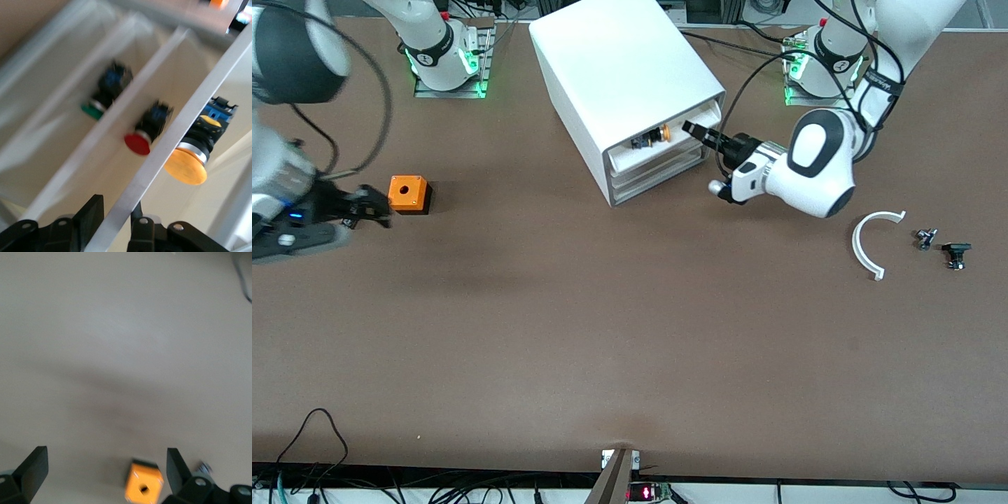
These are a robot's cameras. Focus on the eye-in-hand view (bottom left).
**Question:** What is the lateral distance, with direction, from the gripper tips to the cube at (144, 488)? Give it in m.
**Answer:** right: 0.066 m

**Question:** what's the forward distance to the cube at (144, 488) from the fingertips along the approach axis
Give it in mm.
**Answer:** 301 mm

